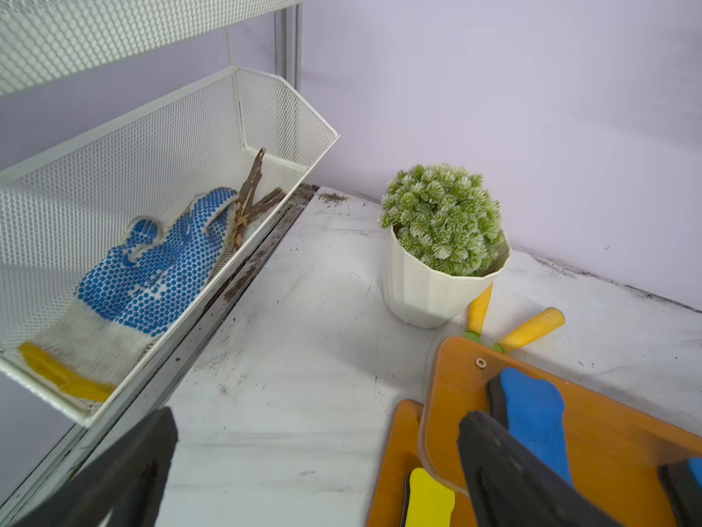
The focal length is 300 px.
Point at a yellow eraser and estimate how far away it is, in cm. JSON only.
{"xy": [431, 496], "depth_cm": 26.0}
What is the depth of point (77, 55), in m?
0.137
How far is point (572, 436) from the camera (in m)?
0.190
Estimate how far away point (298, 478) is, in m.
0.287
